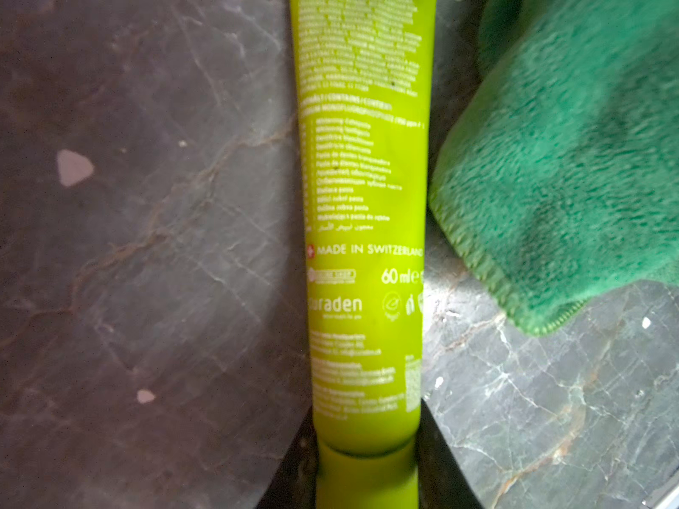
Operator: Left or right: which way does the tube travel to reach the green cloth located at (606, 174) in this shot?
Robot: Right.
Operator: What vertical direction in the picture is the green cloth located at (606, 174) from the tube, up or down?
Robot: Down.
